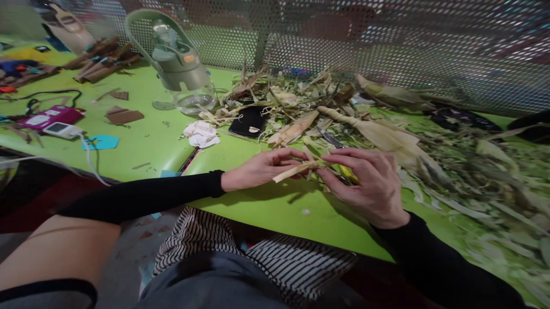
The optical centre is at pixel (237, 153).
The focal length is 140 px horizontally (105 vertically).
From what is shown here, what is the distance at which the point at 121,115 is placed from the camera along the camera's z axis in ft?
1.171

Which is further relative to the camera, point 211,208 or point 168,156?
point 168,156

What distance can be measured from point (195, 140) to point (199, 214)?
0.319 m

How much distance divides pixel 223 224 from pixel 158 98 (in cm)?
56.7

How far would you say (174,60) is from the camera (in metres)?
0.240

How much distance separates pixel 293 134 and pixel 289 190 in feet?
0.552

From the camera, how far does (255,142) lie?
0.324 m

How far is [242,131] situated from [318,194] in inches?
9.45

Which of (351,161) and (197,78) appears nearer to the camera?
(351,161)

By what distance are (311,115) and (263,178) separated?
265mm

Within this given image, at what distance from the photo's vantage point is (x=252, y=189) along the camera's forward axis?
0.258 metres

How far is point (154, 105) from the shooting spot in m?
0.393

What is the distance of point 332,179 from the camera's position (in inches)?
7.70

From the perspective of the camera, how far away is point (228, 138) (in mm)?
326

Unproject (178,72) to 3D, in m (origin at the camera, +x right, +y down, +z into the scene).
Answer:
(-0.116, -0.209, 0.265)

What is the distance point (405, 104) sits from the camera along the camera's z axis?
1.286ft

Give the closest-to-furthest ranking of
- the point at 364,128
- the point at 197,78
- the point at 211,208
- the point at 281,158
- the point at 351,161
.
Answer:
the point at 351,161, the point at 281,158, the point at 211,208, the point at 197,78, the point at 364,128

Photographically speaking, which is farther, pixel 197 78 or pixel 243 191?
pixel 197 78

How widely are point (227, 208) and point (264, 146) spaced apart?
187 mm

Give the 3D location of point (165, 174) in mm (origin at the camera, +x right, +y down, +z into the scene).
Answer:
(-143, 53, 267)

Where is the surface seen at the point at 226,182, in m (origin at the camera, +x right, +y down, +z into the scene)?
(-0.017, 0.057, 0.201)

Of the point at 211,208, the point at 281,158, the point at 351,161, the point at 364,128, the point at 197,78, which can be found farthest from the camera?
the point at 364,128

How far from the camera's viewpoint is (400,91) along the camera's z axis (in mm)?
375
